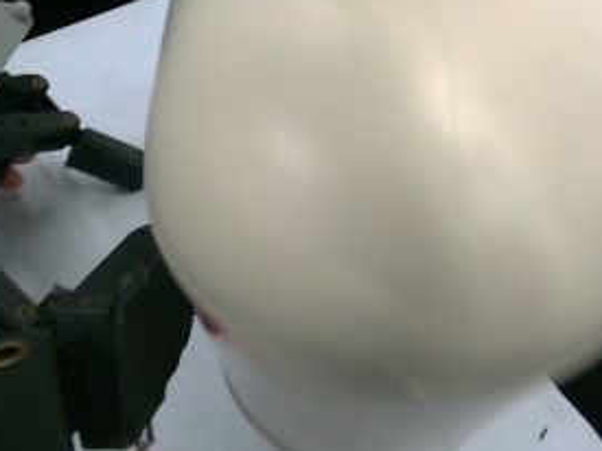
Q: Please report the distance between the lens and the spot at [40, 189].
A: roughly 0.265 metres
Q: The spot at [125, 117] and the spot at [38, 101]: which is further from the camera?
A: the spot at [125, 117]
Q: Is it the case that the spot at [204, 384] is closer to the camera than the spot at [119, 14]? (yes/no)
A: yes
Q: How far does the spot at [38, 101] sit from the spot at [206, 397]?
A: roughly 0.158 metres
